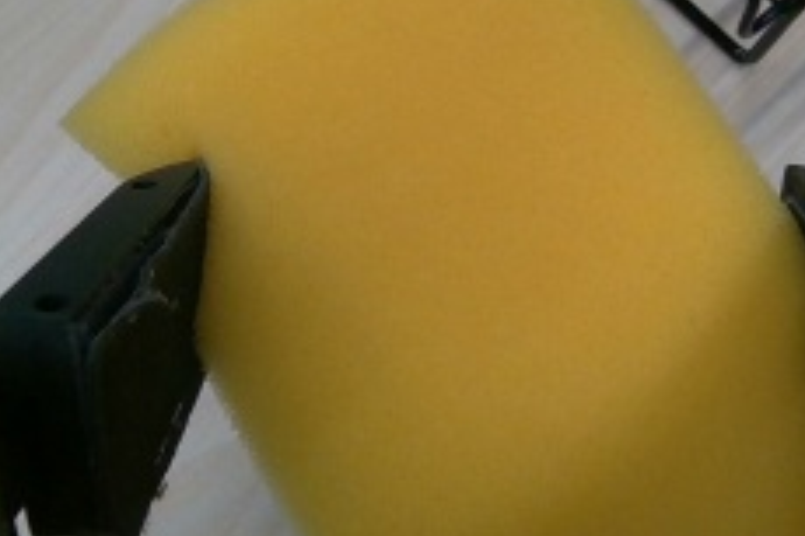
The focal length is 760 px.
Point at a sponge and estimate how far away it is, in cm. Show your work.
Position in the image: (509, 320)
Edges: (274, 489), (764, 182)
Size in the image = √((764 - 274)² + (489 - 182)²) = 578 px
True size ≈ 7.5 cm
Depth = focal length · true size / size in the image = 760 · 7.5 / 578 = 9.9 cm
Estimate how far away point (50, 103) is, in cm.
22.6
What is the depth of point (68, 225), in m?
0.215
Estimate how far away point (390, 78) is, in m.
0.102
